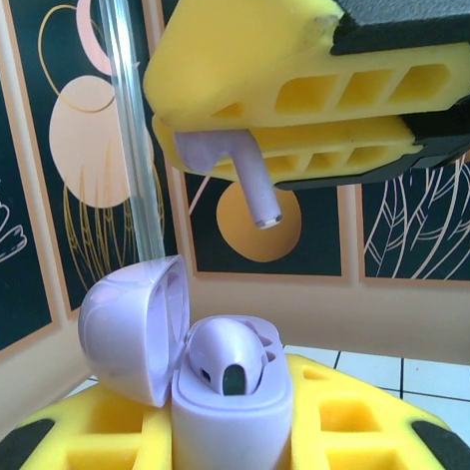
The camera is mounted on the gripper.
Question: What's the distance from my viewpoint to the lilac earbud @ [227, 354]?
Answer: ~7 cm

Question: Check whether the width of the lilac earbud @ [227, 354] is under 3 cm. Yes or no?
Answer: yes

